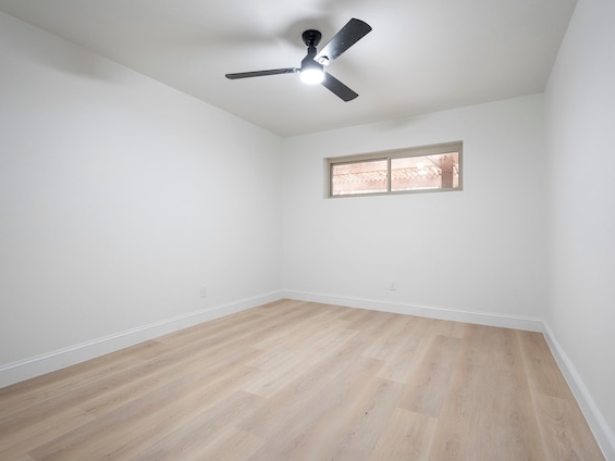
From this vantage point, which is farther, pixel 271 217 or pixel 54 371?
pixel 271 217

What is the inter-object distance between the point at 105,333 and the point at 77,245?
0.76 meters

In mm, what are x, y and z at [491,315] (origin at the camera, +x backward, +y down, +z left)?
(-3210, 911, -1962)

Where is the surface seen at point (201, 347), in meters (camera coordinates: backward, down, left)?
(-2.60, 1.01, 0.91)

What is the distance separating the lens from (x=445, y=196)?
3.48m

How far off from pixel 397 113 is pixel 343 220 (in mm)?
1485

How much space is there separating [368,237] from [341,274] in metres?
0.65

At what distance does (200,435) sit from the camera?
1461mm

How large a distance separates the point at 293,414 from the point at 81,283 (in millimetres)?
1896

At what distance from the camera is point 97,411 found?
5.47 feet

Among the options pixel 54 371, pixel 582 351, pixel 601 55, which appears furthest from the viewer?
pixel 54 371

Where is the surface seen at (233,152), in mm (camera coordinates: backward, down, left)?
(-3756, -971, 922)

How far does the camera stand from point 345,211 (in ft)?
13.6

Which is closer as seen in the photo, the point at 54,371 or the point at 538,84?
the point at 54,371

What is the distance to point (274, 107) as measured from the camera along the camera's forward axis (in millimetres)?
3438

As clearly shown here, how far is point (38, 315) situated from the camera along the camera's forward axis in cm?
209

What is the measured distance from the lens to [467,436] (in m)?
1.46

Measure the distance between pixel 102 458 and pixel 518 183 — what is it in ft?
12.7

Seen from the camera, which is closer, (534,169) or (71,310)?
(71,310)

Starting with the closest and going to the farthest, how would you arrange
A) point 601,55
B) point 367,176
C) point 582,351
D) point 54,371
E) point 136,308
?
point 601,55 → point 582,351 → point 54,371 → point 136,308 → point 367,176

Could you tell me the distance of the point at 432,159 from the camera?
368cm

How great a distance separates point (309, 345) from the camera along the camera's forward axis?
2654 millimetres

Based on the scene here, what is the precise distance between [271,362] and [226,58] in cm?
246
